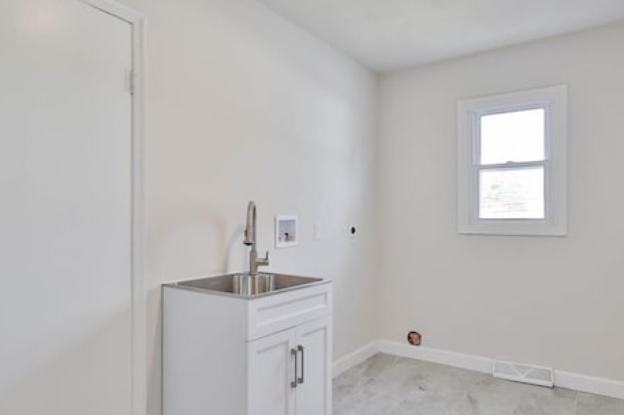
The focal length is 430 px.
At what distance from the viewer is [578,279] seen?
10.4ft

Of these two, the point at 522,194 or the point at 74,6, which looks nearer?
the point at 74,6

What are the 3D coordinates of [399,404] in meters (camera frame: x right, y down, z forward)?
(0.57, 1.30, 2.80)

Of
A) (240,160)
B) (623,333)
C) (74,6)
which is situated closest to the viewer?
(74,6)

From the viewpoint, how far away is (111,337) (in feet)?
5.89

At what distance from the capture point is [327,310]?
7.35ft

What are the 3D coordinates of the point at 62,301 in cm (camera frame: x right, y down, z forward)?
(-96, 36, 163)

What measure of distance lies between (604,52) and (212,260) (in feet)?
9.86

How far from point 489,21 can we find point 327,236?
183 cm

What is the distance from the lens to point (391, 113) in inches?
157

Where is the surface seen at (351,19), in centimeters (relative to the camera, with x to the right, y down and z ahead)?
(26, -124, 296)

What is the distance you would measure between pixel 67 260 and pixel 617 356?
3.46 meters

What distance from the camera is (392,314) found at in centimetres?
390

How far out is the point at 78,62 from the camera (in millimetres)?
1716

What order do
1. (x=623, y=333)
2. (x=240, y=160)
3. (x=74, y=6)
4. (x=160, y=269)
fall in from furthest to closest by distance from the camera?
(x=623, y=333) → (x=240, y=160) → (x=160, y=269) → (x=74, y=6)

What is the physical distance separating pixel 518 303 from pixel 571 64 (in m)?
1.79

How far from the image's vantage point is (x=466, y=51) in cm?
352

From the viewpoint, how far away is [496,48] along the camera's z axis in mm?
3487

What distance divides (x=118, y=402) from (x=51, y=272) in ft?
2.11

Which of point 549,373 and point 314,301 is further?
point 549,373

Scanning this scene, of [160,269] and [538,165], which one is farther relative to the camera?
[538,165]

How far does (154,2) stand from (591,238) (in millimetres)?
3145

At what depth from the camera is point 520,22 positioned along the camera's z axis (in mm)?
3033
